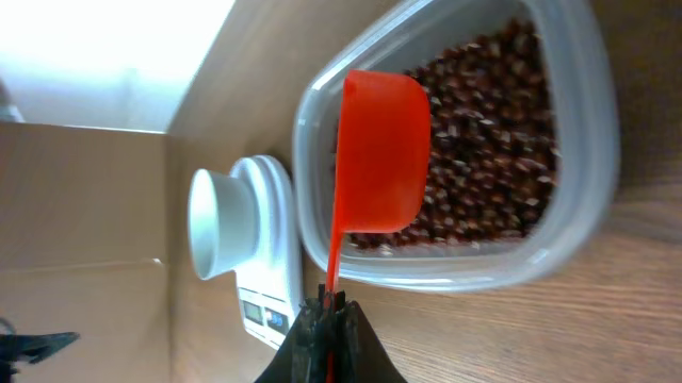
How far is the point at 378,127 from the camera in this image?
10.1 centimetres

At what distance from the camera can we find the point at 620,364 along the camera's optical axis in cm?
14.3

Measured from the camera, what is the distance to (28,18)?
1.901ft

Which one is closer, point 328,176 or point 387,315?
point 328,176

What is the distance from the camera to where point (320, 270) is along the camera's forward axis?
33.7 cm

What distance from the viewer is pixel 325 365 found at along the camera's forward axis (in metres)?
0.062

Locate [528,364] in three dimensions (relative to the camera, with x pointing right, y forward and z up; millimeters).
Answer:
(97, 174, -88)

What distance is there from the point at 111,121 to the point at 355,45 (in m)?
1.087

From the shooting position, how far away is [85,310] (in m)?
0.961

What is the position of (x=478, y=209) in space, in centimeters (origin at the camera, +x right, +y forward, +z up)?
(6.5, 15.9, -0.8)

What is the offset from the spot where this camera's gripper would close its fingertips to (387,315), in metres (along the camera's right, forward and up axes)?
(0.037, 0.165, -0.059)

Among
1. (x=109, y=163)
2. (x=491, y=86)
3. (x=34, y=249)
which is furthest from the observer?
(x=109, y=163)

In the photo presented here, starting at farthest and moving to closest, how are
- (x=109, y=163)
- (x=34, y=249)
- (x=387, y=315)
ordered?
(x=109, y=163) > (x=34, y=249) > (x=387, y=315)

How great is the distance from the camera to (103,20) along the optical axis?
593 millimetres

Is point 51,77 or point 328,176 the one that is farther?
point 51,77

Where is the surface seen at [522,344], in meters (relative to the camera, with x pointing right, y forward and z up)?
(0.095, 0.177, -0.079)

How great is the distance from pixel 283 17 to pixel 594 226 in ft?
1.333

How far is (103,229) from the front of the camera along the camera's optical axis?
39.90 inches

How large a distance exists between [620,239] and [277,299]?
302 millimetres

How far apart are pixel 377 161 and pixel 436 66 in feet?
0.293

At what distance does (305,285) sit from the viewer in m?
0.358

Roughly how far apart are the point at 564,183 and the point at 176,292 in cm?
104.0

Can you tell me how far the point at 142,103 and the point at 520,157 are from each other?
99.7 cm

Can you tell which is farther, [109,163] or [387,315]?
[109,163]

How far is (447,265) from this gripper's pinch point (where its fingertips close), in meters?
0.056

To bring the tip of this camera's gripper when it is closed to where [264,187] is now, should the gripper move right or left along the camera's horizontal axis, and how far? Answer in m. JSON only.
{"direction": "left", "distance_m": 0.075}

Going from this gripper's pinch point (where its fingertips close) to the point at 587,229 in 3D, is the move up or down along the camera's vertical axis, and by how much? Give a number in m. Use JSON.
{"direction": "up", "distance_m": 0.024}
